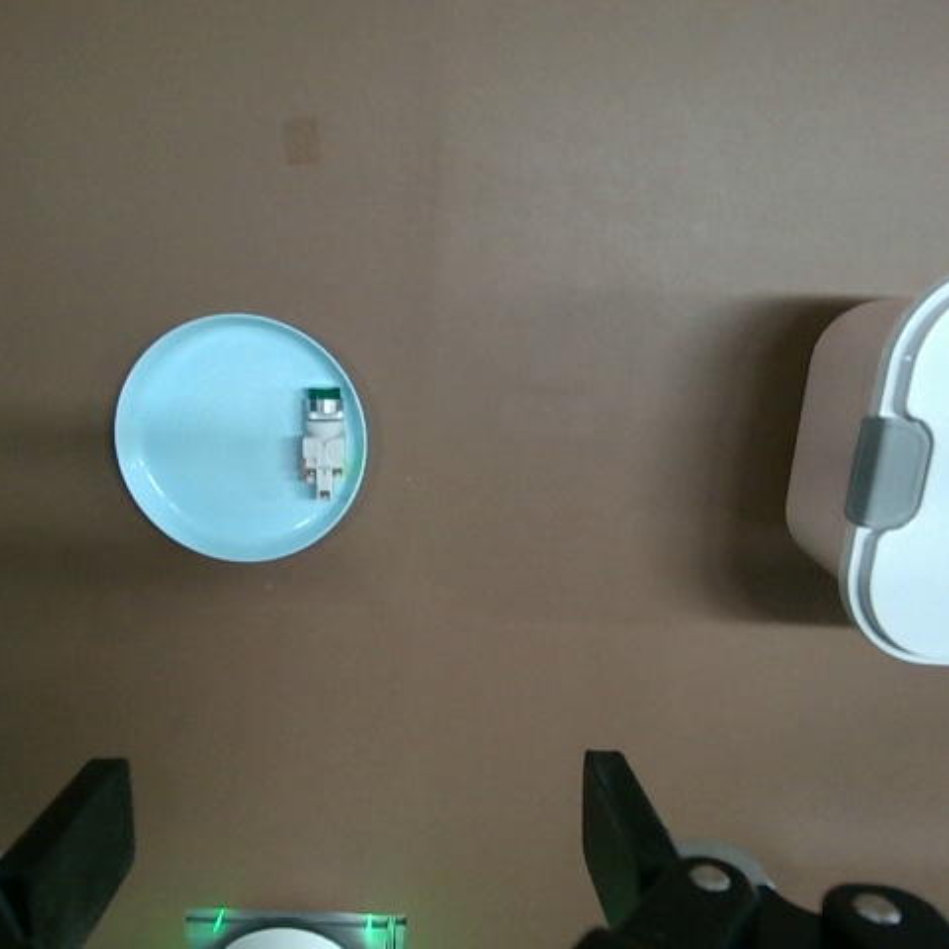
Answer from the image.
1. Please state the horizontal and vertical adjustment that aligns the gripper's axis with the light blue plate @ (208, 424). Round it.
Left: 14cm, up: 7cm.
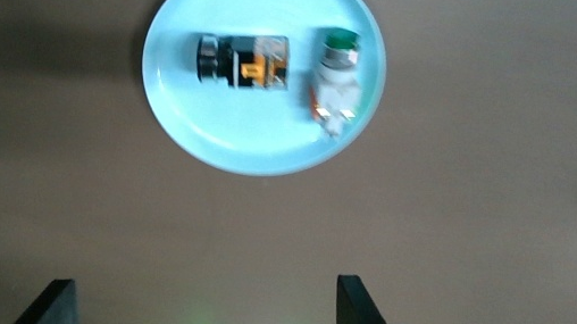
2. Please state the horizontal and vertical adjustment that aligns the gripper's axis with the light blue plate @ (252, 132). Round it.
Right: 2cm, up: 3cm.
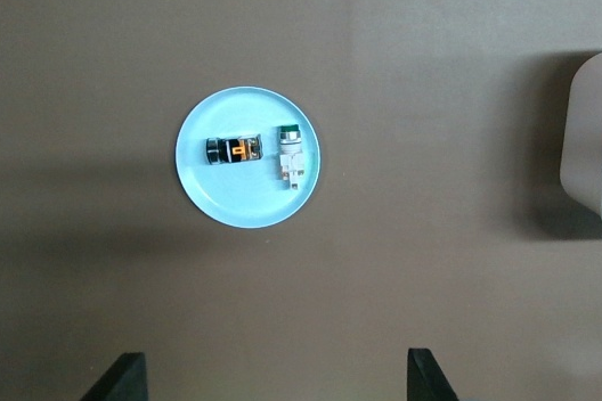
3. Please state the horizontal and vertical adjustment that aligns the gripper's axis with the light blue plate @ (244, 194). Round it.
Left: 8cm, up: 2cm.
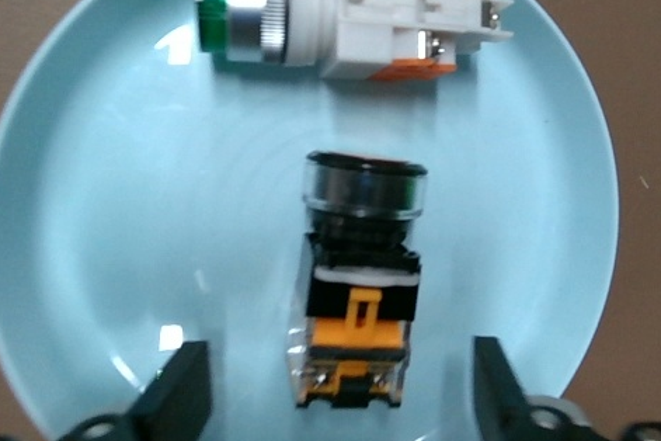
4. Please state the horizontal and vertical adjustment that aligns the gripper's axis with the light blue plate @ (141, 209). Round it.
Left: 6cm, up: 5cm.
